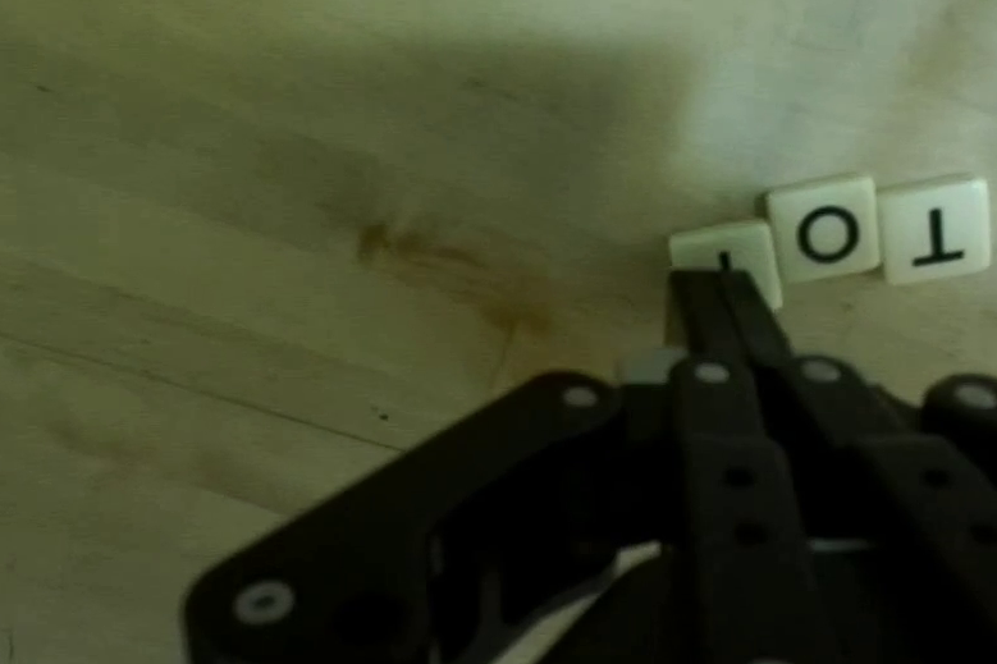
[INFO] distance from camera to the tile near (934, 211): 0.170 meters.
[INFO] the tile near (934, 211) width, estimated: 0.019 meters.
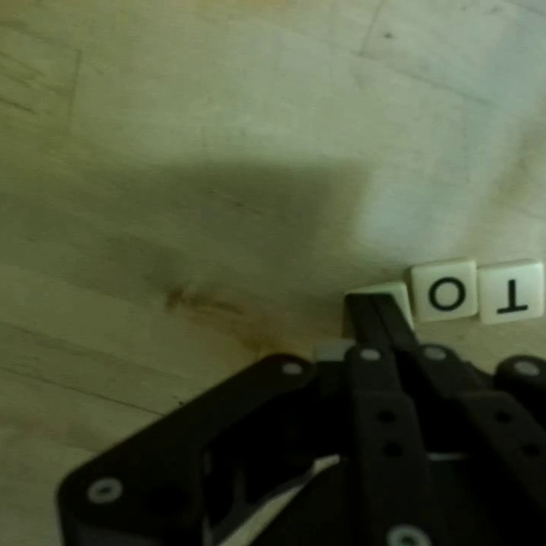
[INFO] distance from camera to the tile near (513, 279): 0.167 meters.
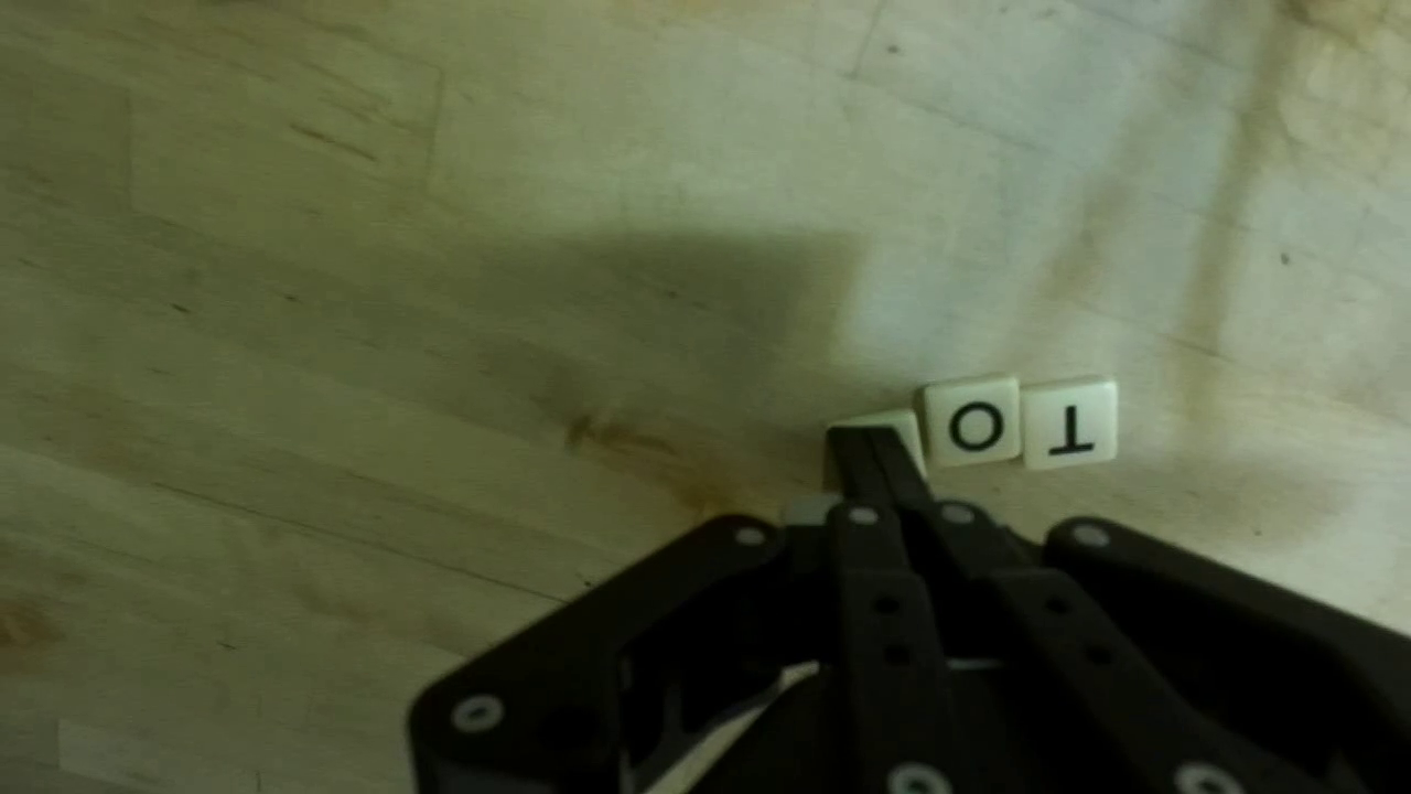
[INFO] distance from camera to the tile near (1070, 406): 0.167 meters.
